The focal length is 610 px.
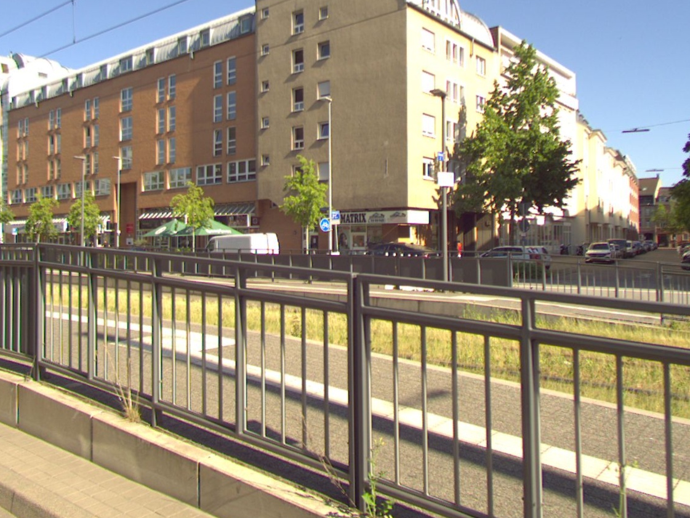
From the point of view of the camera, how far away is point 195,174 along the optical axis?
51.0 metres

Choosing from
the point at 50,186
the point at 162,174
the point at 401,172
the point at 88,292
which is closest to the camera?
the point at 88,292

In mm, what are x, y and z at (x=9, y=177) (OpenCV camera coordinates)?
(-41397, -9761, 72023)

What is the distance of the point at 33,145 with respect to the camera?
68.1 m

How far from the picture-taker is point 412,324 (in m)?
11.3

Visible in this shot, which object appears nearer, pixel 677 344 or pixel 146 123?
pixel 677 344

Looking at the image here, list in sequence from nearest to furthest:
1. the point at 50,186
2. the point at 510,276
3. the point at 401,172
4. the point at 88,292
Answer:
the point at 510,276
the point at 88,292
the point at 401,172
the point at 50,186

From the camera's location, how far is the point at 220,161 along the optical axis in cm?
4888

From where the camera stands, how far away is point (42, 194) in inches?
2674

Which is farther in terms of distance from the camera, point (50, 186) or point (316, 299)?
point (50, 186)

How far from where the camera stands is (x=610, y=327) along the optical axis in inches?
407

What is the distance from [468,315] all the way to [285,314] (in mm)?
3645

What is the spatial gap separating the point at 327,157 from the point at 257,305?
28.0 meters

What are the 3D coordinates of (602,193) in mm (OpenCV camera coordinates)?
(30288, -7586, 75403)

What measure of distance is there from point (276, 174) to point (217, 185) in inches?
293

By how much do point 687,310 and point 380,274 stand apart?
660cm

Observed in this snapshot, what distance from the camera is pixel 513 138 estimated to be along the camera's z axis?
3821cm

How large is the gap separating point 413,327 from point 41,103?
6899 cm

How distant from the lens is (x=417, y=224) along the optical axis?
128ft

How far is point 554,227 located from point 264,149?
107 feet

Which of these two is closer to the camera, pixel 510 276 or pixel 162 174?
pixel 510 276

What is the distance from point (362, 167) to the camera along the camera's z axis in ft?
131

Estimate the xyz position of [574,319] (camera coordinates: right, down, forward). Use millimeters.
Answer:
(3808, 964, 10732)
